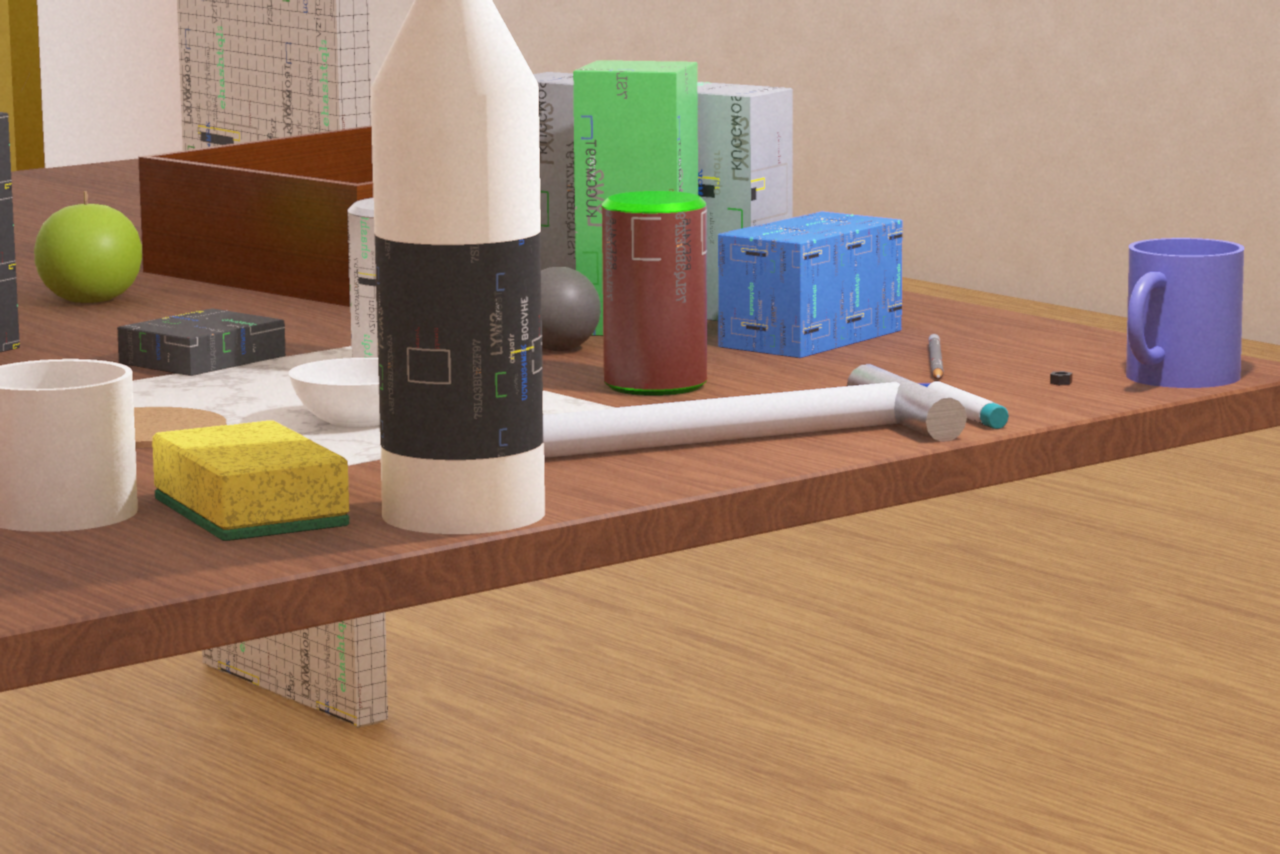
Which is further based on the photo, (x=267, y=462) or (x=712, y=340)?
(x=712, y=340)

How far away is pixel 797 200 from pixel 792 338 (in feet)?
13.983

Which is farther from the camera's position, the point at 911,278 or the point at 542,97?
the point at 911,278

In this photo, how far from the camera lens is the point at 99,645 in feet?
5.400

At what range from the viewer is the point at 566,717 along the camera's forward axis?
3614mm

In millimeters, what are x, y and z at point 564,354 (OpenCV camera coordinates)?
(-51, -49, 2275)

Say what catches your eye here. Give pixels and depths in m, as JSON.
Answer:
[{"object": "bowl", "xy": [340, 390], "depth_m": 2.026}, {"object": "ball", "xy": [567, 308], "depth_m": 2.255}]

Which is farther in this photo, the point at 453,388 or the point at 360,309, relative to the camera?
the point at 360,309

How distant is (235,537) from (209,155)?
2.976ft

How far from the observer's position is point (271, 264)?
2.510 metres

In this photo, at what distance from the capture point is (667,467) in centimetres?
194.1

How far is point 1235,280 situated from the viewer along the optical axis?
2144mm

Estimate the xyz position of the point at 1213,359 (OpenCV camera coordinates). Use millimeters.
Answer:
(363, -43, 2144)

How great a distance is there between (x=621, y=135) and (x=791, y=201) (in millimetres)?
157

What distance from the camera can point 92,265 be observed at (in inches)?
96.30

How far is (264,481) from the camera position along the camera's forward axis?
1784mm

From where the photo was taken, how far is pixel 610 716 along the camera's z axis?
11.864ft

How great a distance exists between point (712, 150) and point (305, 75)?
119.6cm
